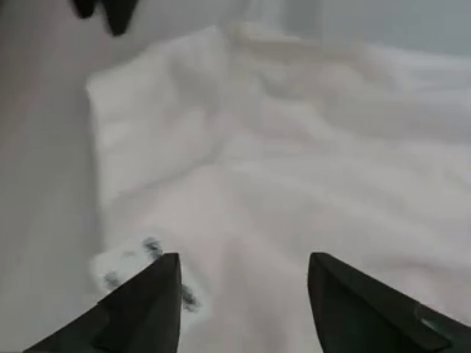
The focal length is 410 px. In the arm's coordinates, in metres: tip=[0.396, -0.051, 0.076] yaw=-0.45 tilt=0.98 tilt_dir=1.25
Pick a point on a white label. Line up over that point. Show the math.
White label: pixel (120, 262)
Where the gripper would land: (262, 342)
Error right in the image ≈ -0.063 m
Error up in the image ≈ 0.041 m
Image right, in the arm's axes = (cos(yaw), sin(yaw)) = (cos(-0.45), sin(-0.45)) = (0.900, -0.435)
Image up, in the arm's axes = (-sin(yaw), cos(yaw)) = (0.435, 0.900)
Move = error right × image right + error up × image up = -0.063 × (0.900, -0.435) + 0.041 × (0.435, 0.900) = (-0.039, 0.064) m
Goal = tip + move = (0.396, -0.051) + (-0.039, 0.064) = (0.357, 0.013) m
Length of the move = √((-0.039)² + 0.064²) = 0.075 m
Lined up to begin with (within 0.02 m)? 0.075 ≥ 0.02, so no
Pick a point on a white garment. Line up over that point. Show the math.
White garment: pixel (371, 154)
Where the gripper would land: (262, 342)
Error right in the image ≈ 0.059 m
Error up in the image ≈ 0.081 m
Image right, in the arm's axes = (cos(yaw), sin(yaw)) = (cos(-0.45), sin(-0.45)) = (0.900, -0.435)
Image up, in the arm's axes = (-sin(yaw), cos(yaw)) = (0.435, 0.900)
Move = error right × image right + error up × image up = 0.059 × (0.900, -0.435) + 0.081 × (0.435, 0.900) = (0.088, 0.047) m
Goal = tip + move = (0.396, -0.051) + (0.088, 0.047) = (0.484, -0.004) m
Length of the move = √(0.088² + 0.047²) = 0.100 m
Lined up to begin with (within 0.02 m)? 0.100 ≥ 0.02, so no
